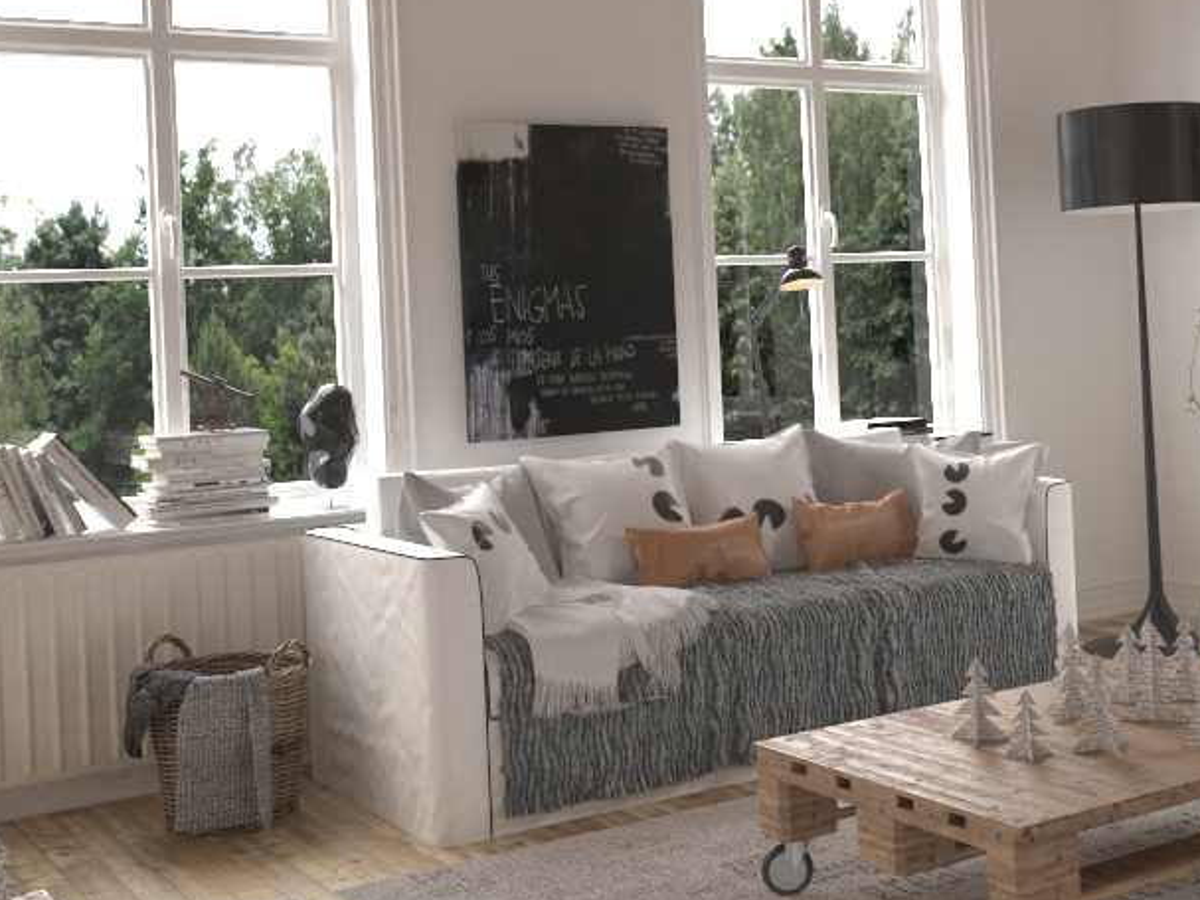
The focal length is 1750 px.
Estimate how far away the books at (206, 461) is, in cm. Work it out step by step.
Edges: (130, 461), (266, 461)
Physical size ~ 36.0 cm
Size in pixels = 266 - 130 = 136 px
Depth = focal length * physical size / size in pixels = 1750 * 36.0 / 136 = 463.2 cm
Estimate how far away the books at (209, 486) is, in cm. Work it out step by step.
Edges: (151, 487), (267, 484)
Physical size ~ 30.5 cm
Size in pixels = sqrt((267 - 151)**2 + (487 - 484)**2) = 116 px
Depth = focal length * physical size / size in pixels = 1750 * 30.5 / 116 = 460.1 cm
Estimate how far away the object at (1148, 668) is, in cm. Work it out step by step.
Edges: (1125, 627), (1162, 723)
Physical size ~ 20.4 cm
Size in pixels = sqrt((1162 - 1125)**2 + (723 - 627)**2) = 103 px
Depth = focal length * physical size / size in pixels = 1750 * 20.4 / 103 = 346.6 cm
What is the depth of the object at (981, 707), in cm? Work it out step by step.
Edges: (975, 656), (952, 739)
Physical size ~ 16.5 cm
Size in pixels = sqrt((975 - 952)**2 + (739 - 656)**2) = 86 px
Depth = focal length * physical size / size in pixels = 1750 * 16.5 / 86 = 335.8 cm
